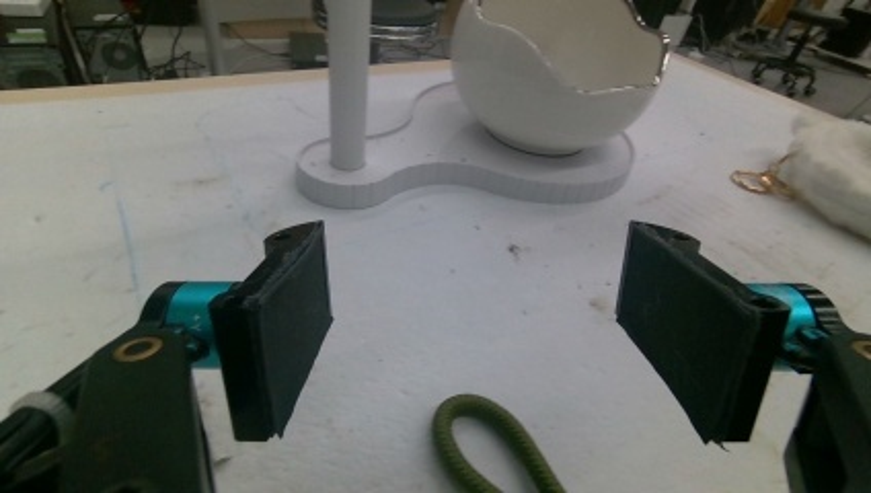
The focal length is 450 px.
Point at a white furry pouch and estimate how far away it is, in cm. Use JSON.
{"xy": [820, 175], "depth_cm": 31.7}
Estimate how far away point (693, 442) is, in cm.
16.5
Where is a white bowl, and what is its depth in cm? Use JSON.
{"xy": [524, 70], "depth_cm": 24.2}
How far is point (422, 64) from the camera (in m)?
0.453
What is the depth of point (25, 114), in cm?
27.5
